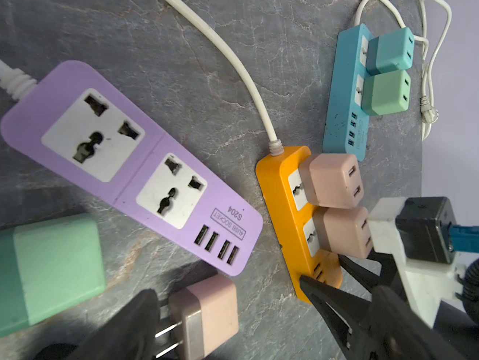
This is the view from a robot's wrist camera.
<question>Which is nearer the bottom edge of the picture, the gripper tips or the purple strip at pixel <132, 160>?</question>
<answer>The gripper tips.</answer>
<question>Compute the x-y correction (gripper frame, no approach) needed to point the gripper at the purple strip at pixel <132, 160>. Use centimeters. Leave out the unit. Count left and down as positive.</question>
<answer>(+6.9, -2.7)</answer>
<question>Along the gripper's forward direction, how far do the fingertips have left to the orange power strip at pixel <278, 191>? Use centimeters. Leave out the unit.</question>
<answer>12.4</answer>
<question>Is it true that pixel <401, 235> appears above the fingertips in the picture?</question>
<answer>Yes.</answer>
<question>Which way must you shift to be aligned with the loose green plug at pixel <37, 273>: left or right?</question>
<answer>left</answer>
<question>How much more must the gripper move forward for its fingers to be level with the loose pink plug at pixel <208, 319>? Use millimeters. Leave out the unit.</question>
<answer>48</answer>
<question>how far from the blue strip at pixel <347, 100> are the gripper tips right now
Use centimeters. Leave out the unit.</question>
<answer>25.5</answer>
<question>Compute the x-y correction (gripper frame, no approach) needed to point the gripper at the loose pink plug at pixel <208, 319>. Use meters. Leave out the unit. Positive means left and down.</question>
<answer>(+0.034, +0.082)</answer>
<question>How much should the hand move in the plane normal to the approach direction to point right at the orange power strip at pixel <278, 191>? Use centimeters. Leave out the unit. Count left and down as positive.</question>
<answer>(-1.9, +3.2)</answer>
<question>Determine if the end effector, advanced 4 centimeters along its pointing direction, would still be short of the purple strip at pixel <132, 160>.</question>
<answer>Yes.</answer>
